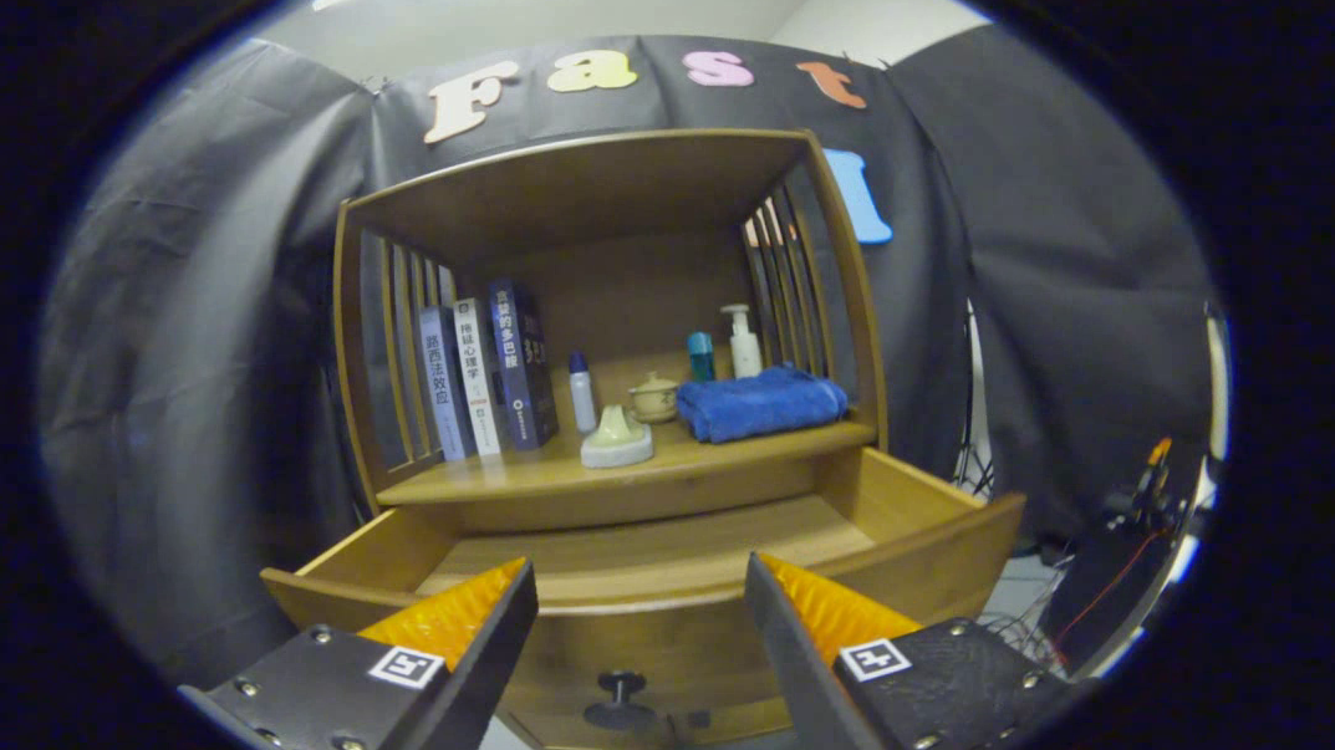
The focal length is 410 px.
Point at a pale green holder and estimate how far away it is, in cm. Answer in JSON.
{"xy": [617, 440], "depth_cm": 39.6}
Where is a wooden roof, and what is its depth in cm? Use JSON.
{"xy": [585, 183], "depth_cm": 41.7}
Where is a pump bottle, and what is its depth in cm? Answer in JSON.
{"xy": [742, 340], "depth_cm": 61.4}
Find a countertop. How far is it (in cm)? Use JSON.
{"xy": [535, 475], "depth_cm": 39.4}
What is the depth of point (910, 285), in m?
0.746
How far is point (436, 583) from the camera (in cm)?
36.9
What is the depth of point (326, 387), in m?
0.623
